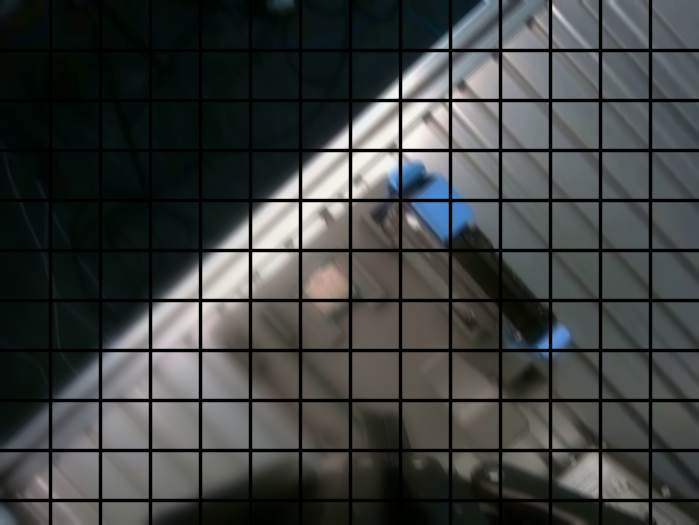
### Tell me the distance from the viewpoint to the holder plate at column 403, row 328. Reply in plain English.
I'd estimate 358 millimetres.

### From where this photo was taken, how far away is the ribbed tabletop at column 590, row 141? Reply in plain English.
Estimated at 362 millimetres.

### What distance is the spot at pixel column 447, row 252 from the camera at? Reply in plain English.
Maybe 213 millimetres.

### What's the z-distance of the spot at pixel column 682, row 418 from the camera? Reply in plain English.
The spot at pixel column 682, row 418 sits about 365 millimetres away.

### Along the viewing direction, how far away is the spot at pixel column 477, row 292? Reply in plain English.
Close to 216 millimetres.

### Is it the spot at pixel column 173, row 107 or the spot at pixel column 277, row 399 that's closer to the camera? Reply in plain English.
It looks like the spot at pixel column 277, row 399 is nearer.

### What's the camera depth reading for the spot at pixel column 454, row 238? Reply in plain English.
I'd say 212 millimetres.

